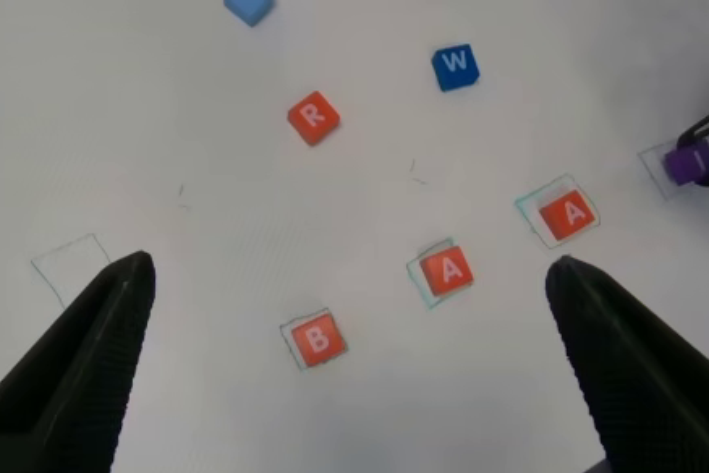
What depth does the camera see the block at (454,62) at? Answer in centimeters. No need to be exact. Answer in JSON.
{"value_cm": 42}
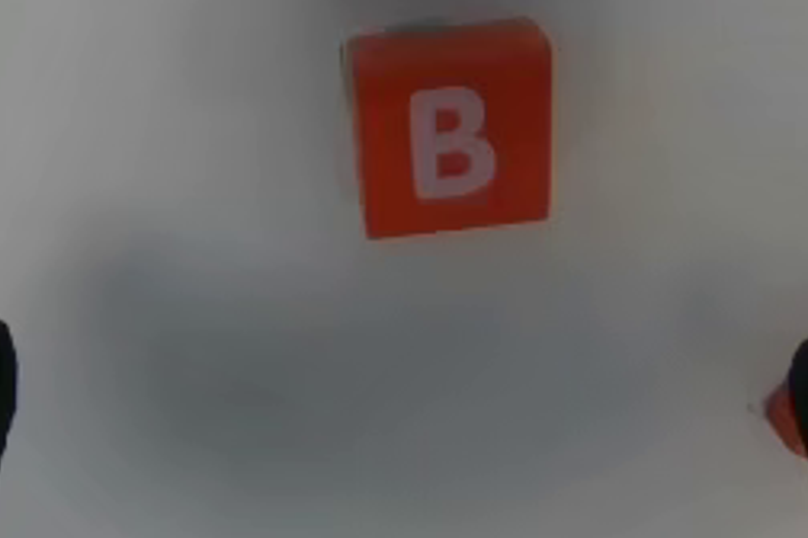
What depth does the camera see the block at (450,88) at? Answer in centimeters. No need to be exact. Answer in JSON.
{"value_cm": 15}
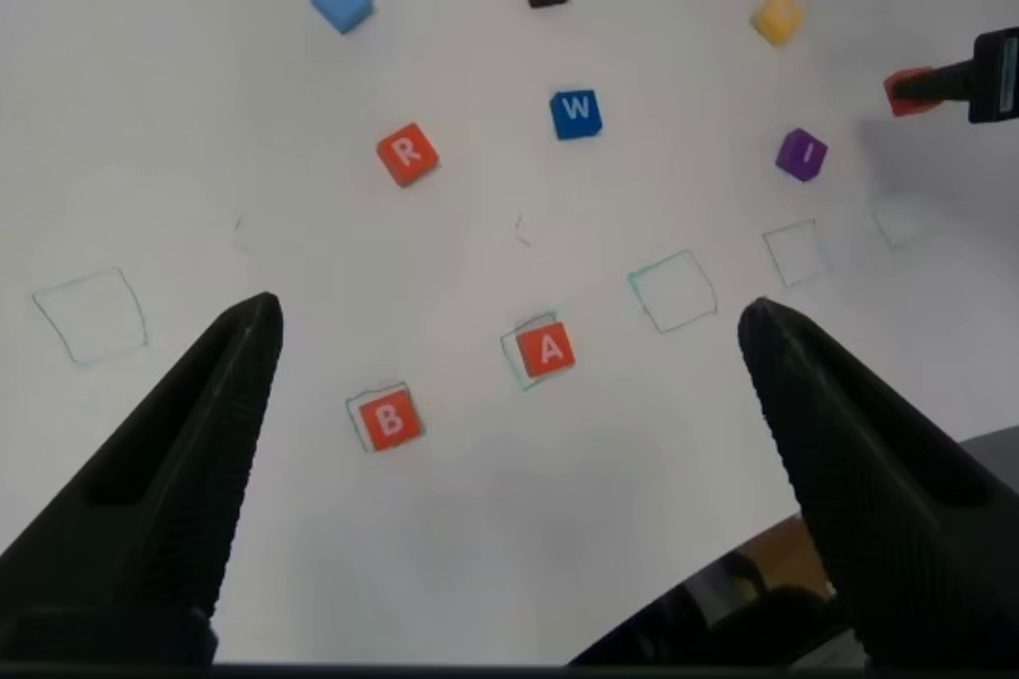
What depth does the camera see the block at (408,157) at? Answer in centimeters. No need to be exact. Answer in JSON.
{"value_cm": 40}
